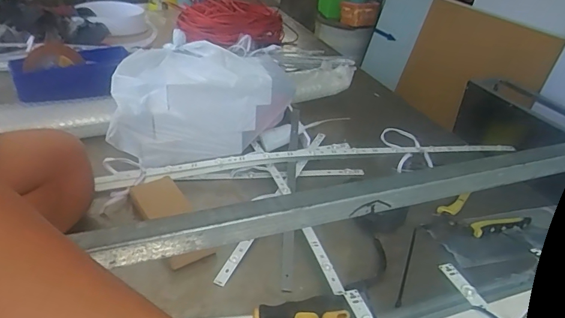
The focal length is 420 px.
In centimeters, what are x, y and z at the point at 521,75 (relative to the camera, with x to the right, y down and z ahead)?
(92.9, -32.5, 163.1)

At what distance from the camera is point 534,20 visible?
1497 mm

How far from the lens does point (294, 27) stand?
1.315 meters

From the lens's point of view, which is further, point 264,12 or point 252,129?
point 264,12

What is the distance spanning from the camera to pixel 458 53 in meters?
1.905

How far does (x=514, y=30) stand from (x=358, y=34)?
947mm

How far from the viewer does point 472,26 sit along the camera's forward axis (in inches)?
69.32

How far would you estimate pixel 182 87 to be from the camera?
63.7cm

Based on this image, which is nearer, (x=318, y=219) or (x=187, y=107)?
(x=318, y=219)

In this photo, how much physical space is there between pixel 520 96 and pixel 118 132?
1.253 m

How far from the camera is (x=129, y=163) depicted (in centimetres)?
65.2

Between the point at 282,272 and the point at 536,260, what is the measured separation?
306mm

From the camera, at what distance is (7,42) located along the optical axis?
1000 mm

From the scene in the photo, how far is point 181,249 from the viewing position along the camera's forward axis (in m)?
0.278

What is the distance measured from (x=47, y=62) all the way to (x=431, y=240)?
0.703 m

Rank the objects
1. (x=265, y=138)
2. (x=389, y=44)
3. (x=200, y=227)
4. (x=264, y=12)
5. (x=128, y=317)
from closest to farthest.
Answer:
(x=128, y=317) < (x=200, y=227) < (x=265, y=138) < (x=264, y=12) < (x=389, y=44)

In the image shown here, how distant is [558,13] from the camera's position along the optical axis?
4.600 ft

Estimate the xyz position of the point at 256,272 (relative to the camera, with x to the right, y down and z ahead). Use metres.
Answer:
(-0.032, 0.137, 0.510)

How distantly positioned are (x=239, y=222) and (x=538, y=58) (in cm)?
163.9

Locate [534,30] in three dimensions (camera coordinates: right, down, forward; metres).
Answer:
(0.912, -0.463, 1.517)

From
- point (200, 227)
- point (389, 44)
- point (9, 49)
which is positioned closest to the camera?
point (200, 227)

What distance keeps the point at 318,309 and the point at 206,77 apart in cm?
38.3

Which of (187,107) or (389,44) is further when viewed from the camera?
(389,44)
